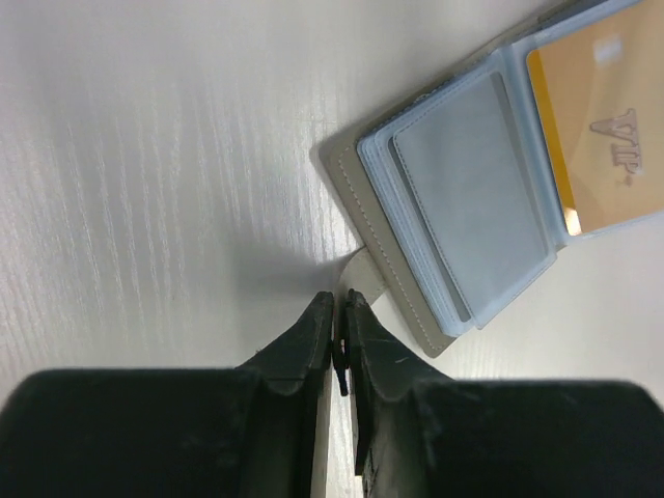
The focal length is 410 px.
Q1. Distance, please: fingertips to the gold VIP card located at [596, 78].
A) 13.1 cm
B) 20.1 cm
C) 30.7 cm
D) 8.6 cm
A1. A

